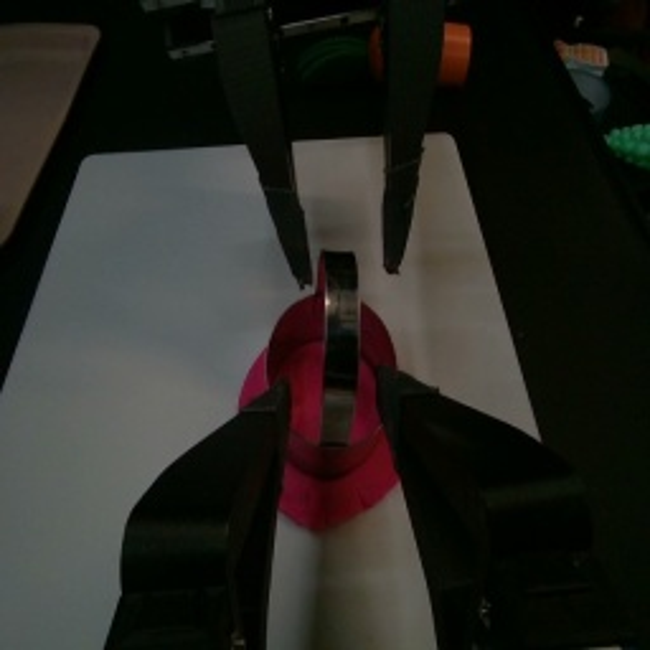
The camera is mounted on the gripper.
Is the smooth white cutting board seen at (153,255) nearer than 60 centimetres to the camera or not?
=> yes
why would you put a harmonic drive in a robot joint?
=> It gives a high gear reduction in a compact package with almost no backlash.
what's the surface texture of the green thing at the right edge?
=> bumpy, with rounded knobs
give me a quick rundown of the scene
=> Two pairs of dark gripper fingers, one from the top and one from the bottom, are over a white board on a dark surface. Between them is a round metal cutter with a strip across the top, sitting on flat pink dough-like material. A few colourful items sit around the edges, including an orange cylinder and something bumpy and green.
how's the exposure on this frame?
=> It's dim and underexposed, with the dark areas losing most of their detail.
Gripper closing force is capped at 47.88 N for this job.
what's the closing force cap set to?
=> The closing force is capped at 47.88 N.
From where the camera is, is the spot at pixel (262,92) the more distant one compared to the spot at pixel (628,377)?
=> no
